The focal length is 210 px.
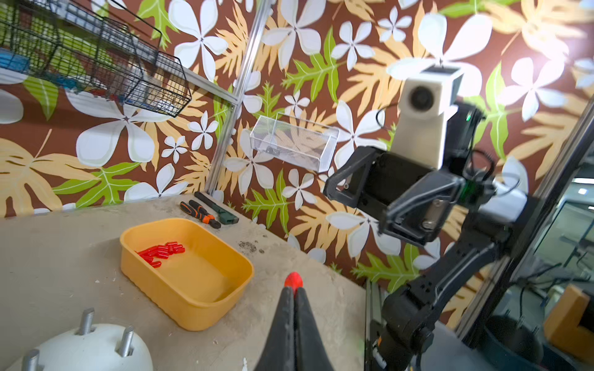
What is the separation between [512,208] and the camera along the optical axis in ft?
1.27

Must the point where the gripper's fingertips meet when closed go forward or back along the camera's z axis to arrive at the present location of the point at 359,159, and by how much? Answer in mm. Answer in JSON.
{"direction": "forward", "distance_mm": 115}

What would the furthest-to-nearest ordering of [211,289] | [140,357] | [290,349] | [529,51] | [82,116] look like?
[529,51] > [82,116] > [211,289] > [140,357] > [290,349]

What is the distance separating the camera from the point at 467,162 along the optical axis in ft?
0.88

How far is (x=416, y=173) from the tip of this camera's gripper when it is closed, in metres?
0.17

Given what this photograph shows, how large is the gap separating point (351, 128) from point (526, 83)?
0.46 metres

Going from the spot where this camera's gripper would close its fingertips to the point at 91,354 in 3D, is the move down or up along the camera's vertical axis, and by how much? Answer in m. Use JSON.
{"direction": "down", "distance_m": 0.084}

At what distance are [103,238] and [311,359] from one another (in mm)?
574

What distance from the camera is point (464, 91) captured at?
601mm

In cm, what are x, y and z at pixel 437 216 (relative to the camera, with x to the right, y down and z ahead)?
(12.8, 2.9, 18.6)

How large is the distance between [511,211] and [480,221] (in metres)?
0.05

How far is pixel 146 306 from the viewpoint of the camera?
35.0 cm

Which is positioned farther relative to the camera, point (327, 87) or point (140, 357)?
point (327, 87)

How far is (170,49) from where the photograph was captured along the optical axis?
0.58m

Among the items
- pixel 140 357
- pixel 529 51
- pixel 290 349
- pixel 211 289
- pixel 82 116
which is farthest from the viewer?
pixel 529 51

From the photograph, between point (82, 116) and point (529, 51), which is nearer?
point (82, 116)

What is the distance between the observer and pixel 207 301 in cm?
40.3

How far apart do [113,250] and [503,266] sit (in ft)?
3.13

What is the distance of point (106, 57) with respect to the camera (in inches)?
17.97

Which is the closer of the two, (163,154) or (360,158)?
(360,158)

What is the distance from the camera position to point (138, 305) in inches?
13.63

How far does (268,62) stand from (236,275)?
74.5 cm

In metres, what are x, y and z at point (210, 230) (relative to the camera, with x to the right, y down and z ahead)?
(-0.256, 0.137, 0.632)

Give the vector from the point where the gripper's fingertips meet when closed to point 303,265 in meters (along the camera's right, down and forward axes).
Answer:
(0.026, 0.197, 0.566)

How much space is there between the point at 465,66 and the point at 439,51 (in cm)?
8.4

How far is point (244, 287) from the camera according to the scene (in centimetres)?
38.6

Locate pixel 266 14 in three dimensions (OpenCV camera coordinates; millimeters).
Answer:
(-112, -621, 822)
